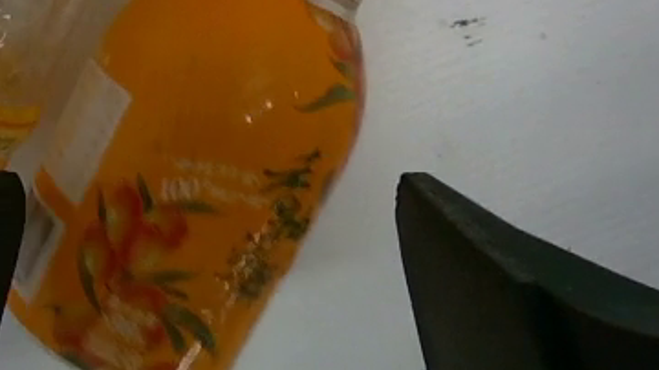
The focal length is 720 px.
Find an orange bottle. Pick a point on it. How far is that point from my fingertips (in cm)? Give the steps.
Where the fingertips would meet: at (207, 187), depth: about 14.9 cm
Orange bottle: at (202, 145), depth: about 13.4 cm
Forward = object depth - fingertip depth = 13.4 - 14.9 = -1.5 cm
Right of the fingertips: about 0.0 cm
Down from the fingertips: about -0.9 cm
Distance = sqrt(forward^2 + right^2 + down^2) = sqrt((-1.5)^2 + 0.0^2 + (-0.9)^2) = 1.7 cm
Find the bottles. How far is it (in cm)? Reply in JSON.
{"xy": [204, 182], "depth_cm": 13.5}
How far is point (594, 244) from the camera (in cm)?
22.5
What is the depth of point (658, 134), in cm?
21.0
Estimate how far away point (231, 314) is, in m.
0.14
